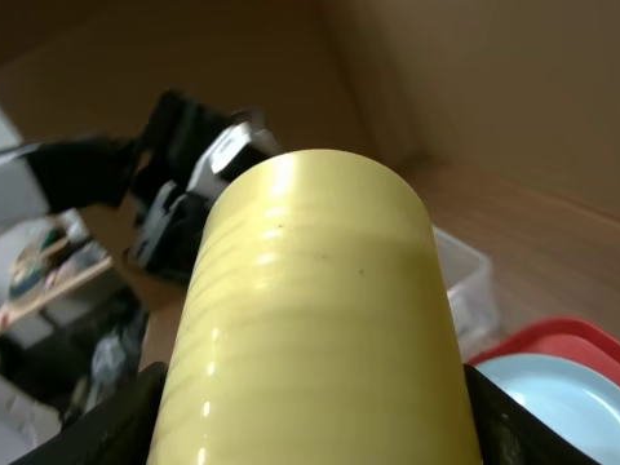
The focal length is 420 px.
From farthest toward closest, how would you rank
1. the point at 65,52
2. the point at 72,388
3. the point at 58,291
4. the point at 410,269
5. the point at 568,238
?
1. the point at 72,388
2. the point at 58,291
3. the point at 65,52
4. the point at 568,238
5. the point at 410,269

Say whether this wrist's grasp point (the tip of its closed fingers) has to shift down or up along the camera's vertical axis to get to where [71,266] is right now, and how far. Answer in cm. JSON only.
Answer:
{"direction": "down", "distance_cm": 12.0}

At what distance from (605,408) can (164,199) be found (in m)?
0.417

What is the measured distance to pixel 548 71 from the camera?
527 millimetres

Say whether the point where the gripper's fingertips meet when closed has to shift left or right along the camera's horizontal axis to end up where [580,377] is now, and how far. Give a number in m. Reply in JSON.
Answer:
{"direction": "right", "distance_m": 0.258}

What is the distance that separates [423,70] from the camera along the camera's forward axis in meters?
0.820

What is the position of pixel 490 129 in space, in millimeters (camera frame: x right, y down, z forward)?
(309, -176, 716)

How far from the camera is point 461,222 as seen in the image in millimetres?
711

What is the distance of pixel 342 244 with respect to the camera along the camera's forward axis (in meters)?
0.082

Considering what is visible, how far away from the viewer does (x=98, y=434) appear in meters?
0.063

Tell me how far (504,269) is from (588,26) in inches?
11.98

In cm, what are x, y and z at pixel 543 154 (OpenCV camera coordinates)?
(35.0, -11.7, 62.4)

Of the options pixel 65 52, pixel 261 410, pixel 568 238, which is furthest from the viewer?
pixel 65 52

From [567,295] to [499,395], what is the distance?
0.503m

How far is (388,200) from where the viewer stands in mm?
96

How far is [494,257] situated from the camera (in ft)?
1.990

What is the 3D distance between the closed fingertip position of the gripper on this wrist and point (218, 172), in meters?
0.246

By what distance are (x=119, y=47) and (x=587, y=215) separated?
0.861m

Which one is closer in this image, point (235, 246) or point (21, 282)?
point (235, 246)

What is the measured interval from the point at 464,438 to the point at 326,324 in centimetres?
3.1

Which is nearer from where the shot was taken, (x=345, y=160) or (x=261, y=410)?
(x=261, y=410)

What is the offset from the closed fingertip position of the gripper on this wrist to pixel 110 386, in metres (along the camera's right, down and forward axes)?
(-0.940, 0.694, 1.869)

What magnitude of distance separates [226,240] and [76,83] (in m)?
0.900

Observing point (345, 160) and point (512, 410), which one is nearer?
point (512, 410)

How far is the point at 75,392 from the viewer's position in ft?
7.597

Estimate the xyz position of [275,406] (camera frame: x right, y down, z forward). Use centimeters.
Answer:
(-0.5, 2.6, 6.3)

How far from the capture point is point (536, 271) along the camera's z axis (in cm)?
54.7
